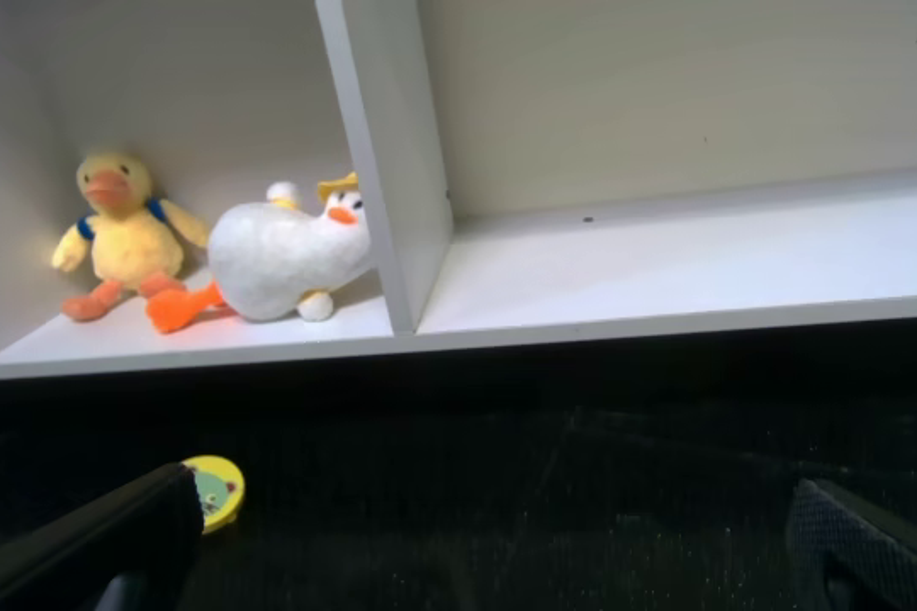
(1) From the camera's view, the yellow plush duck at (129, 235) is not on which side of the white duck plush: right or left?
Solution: right
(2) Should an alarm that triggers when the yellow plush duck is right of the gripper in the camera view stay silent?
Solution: yes
